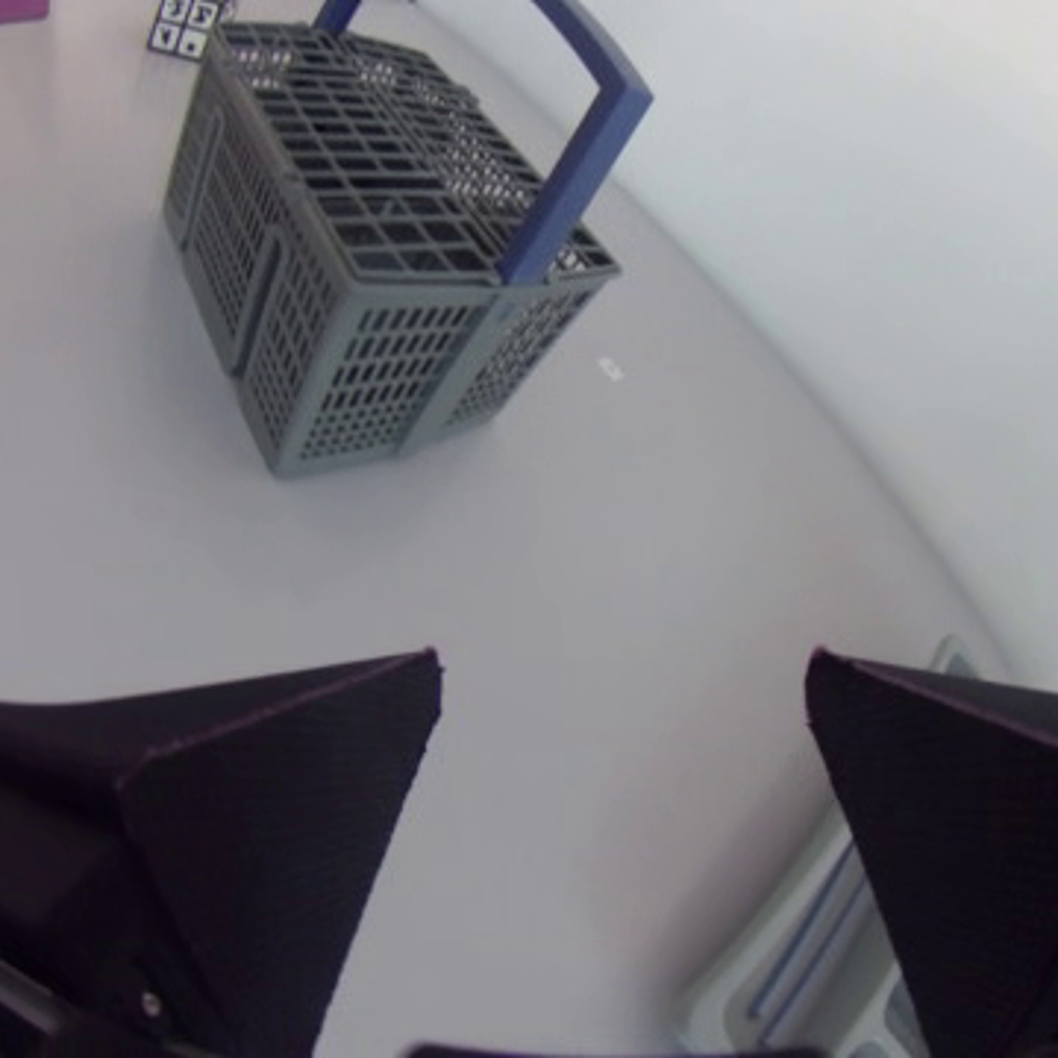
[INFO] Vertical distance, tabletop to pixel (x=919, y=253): 7.3 inches
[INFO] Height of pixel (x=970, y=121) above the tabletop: 12.6 inches
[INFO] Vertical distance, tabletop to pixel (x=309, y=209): 4.7 inches
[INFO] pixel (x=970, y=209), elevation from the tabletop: 10.1 inches
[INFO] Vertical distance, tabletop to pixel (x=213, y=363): 0.0 inches
